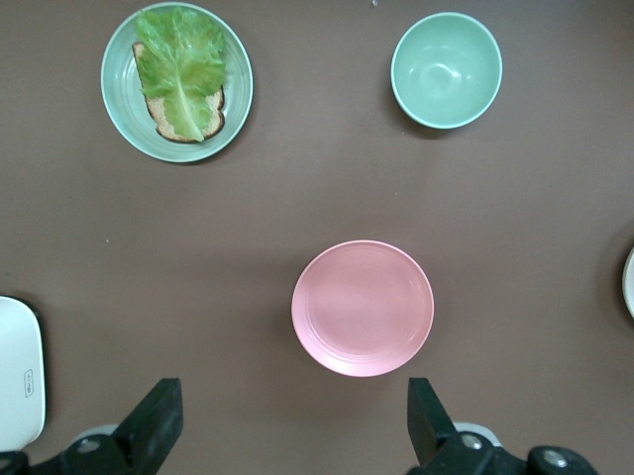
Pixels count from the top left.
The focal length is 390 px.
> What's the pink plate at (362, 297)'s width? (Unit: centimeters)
19.7 cm
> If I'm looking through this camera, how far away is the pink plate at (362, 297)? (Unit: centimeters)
55.7 cm
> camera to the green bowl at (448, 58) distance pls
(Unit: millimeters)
497 mm
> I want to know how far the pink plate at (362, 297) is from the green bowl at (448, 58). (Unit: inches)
13.5 in
